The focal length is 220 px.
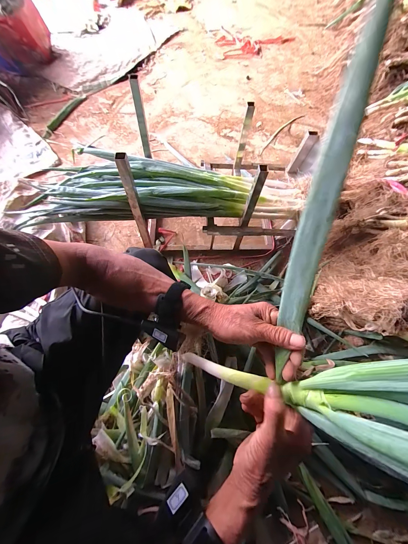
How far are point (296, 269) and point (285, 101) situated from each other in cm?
171.7

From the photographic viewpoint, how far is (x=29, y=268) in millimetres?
255

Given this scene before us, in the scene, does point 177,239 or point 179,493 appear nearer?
point 179,493

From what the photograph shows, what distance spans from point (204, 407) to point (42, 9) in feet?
9.381

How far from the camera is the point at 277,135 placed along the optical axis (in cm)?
132.2

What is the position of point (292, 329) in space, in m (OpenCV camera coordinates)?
(0.114, 0.074, 0.289)

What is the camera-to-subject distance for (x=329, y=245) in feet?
3.133

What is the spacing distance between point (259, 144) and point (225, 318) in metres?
1.324

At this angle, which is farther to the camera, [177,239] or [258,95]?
[258,95]

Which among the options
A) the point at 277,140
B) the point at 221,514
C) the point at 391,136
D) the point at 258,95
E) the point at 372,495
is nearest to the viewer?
the point at 221,514

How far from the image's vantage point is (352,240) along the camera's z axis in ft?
3.028

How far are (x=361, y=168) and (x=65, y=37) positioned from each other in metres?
2.224

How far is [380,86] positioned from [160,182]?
4.837 feet

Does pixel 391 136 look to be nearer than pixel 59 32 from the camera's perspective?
Yes

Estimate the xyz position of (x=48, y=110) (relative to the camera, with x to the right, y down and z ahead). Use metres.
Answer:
(-0.901, -0.940, 1.298)

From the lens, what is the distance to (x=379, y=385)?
0.668ft

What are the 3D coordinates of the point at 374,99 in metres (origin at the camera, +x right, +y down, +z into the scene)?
(0.976, -0.985, 1.277)

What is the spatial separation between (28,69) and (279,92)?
5.413 ft

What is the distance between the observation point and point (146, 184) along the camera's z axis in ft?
2.373

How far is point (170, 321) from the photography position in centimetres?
36.3

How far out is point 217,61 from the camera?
1692 mm

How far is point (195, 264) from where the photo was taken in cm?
92.7

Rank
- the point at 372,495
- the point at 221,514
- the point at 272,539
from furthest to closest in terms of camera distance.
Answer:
the point at 372,495
the point at 272,539
the point at 221,514
